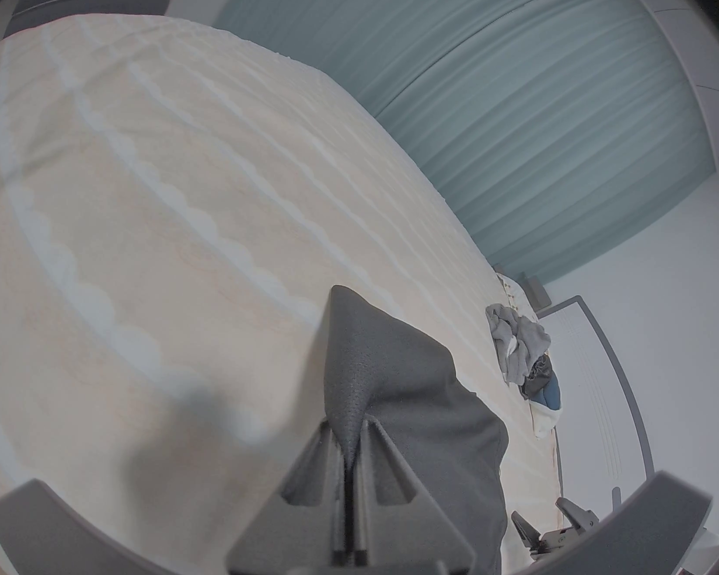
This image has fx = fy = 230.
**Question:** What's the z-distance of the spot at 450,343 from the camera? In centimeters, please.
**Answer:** 29.2 centimeters.

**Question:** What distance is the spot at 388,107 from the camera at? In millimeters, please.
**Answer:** 1166 millimeters.

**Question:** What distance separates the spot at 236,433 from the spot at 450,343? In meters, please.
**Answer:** 0.277 meters.

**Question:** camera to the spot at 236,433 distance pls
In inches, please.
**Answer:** 3.2 inches.

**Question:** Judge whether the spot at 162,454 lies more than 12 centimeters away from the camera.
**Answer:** No.

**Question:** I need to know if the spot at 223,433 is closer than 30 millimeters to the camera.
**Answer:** No.

